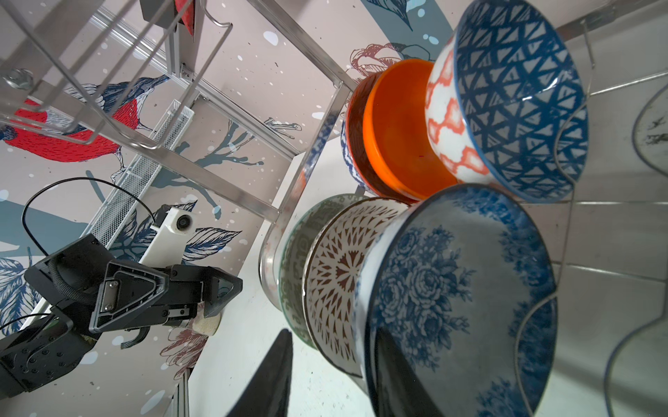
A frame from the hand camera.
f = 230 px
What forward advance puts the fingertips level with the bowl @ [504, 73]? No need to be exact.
0.13 meters

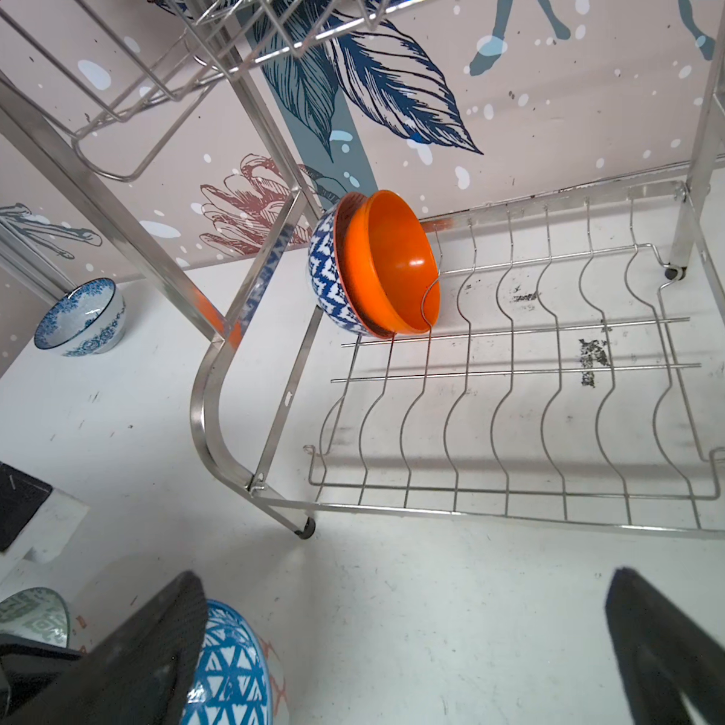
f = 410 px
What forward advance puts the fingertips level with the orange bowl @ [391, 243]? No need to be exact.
0.31 meters

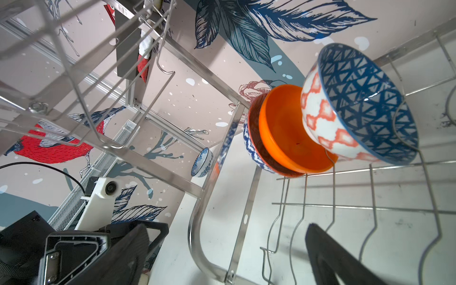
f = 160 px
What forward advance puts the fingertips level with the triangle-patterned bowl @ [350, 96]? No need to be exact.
0.13 meters

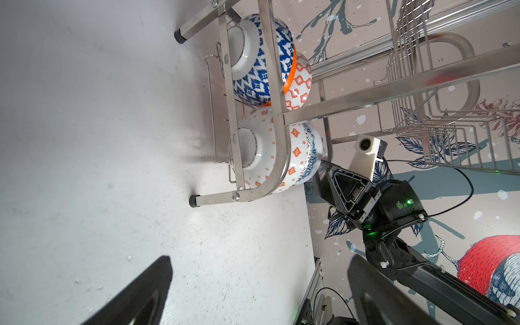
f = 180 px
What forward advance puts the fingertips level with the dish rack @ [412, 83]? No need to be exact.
0.08 meters

